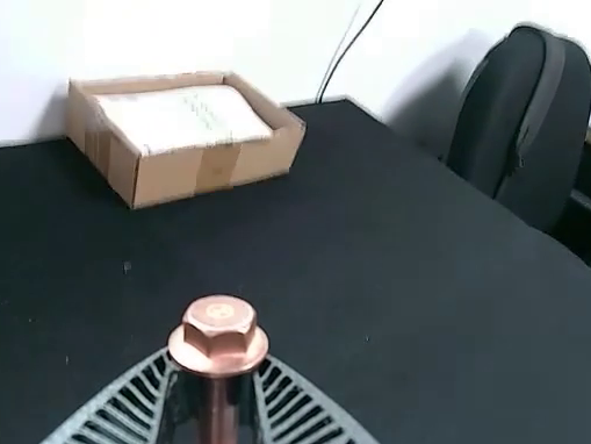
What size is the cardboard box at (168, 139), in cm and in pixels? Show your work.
Physical size ~ 19.8 cm
Edges: (76, 145), (303, 131)
Apparent size = sqrt((303 - 76)**2 + (145 - 131)**2) = 227 px
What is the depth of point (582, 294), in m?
0.551
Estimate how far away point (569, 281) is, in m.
0.560
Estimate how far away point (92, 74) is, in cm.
42.3
